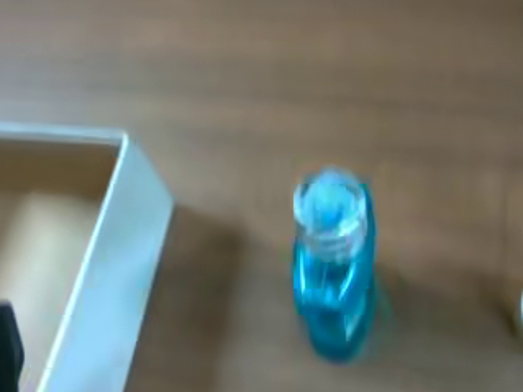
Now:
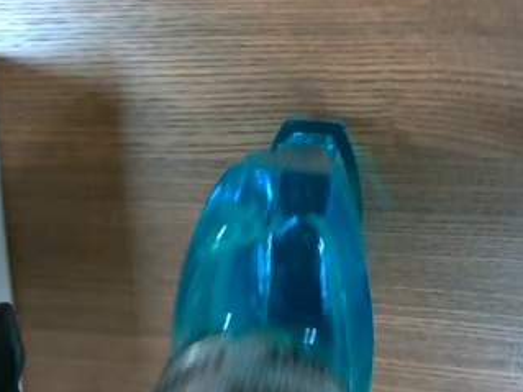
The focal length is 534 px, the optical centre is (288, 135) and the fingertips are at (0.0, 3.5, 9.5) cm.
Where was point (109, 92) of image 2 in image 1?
[235, 234]
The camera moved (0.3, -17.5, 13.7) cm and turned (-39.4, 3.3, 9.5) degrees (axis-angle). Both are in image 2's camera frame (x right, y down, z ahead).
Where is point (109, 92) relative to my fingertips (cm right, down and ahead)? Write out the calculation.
Same point in image 1: (235, 234)
Lens distortion: small
With the camera's turn undone = (235, 234) rotated by (39.4, -3.3, -9.5) degrees = (180, -146)
Disparity in y = -146 - 92 = -238 px
Pixels from centre = -146 - 135 = -281 px
Depth = (focal length * move down - pixels from centre * move ahead) / disparity = (534 * (-17.5) - (-281) * 13.7) / (-238) = (-9345 - (-3849.7)) / (-238) = -5495.3 / (-238) = 23.1 cm
Right of the camera = (x - centre x) * depth / focal length = (109 - 288) * 23.1 / 534 = -7.7 cm
Down from the camera = (y - centre y) * depth / focal length = (92 - 135) * 23.1 / 534 = -1.9 cm
From the fingertips = (right, down, depth) - fingertips = (-7.7, -1.9, 23.1) - (0.0, 3.5, 9.5) = (-7.7, -5.4, 13.6) cm
Between the fingers? no
